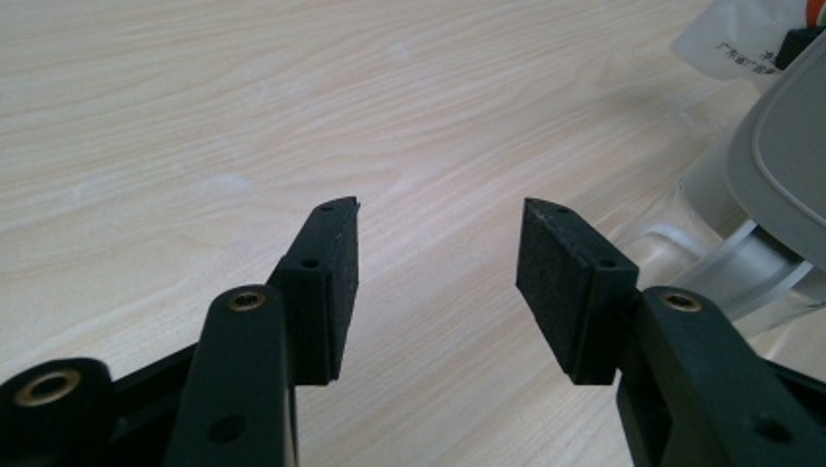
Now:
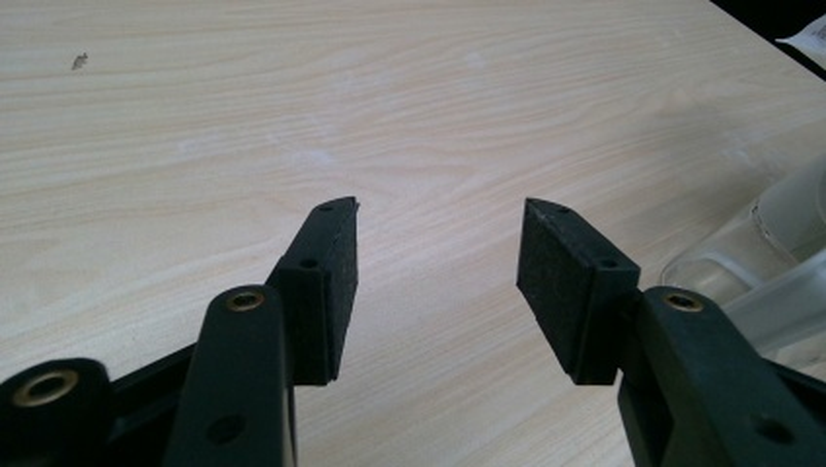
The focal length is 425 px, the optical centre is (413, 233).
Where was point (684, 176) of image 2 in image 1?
[626, 147]
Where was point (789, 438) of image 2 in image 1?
on the gripper
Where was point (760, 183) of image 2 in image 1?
[705, 144]
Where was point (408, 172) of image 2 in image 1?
[329, 184]
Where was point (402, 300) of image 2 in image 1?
hidden
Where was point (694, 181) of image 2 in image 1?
[637, 151]
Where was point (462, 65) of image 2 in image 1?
[386, 58]
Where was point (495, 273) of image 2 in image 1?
[428, 282]
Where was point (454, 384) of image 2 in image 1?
[388, 409]
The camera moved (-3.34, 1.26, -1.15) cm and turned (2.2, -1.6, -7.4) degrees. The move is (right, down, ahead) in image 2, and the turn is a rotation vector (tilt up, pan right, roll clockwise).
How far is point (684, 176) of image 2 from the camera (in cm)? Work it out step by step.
Same point in image 1: (626, 147)
Lens distortion: small
Without the rotation = (626, 147) rotated by (-2.2, 1.6, 7.4) degrees = (648, 192)
Shift in x = 648 - 684 = -36 px
Pixels from centre = 648 - 413 = 235 px
Depth = (focal length * move right - pixels from centre * move ahead) / shift = (425 * (-3.34) - 235 * (-1.15)) / (-36) = (-1419.5 - (-270.25)) / (-36) = -1149.25 / (-36) = 31.9 cm
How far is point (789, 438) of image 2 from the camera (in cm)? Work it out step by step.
Same point in image 1: it moves with the camera, so can't triangulate
Depth ~ 4.9 cm
